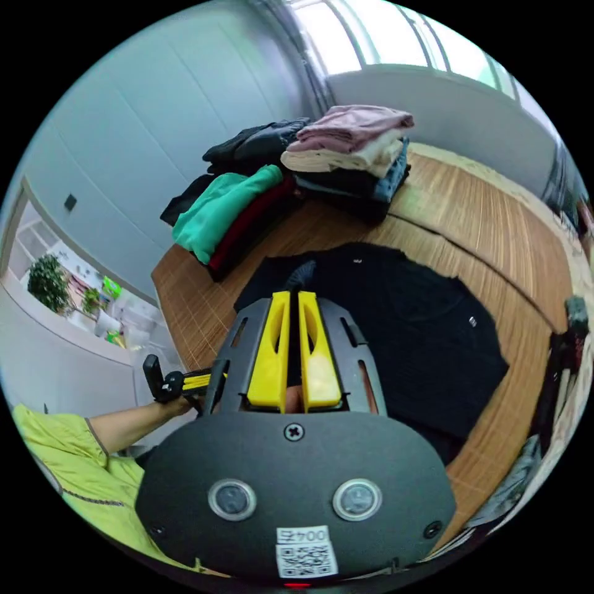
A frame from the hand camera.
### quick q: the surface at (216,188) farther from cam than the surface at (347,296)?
Yes

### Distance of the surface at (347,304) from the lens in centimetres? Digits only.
33.0

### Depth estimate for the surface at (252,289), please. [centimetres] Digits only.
42.1

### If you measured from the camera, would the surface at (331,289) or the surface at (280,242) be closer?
surface at (331,289)

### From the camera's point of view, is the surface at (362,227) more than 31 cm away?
Yes

